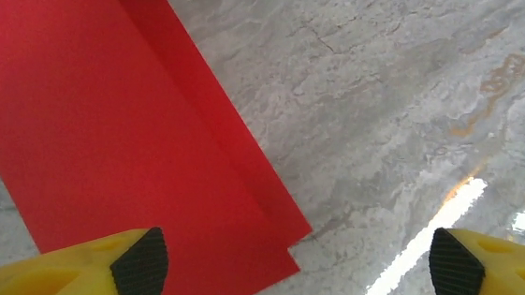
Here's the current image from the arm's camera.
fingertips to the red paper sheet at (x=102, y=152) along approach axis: 1.3 inches
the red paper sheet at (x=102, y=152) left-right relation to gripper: left
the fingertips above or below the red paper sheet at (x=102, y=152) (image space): below
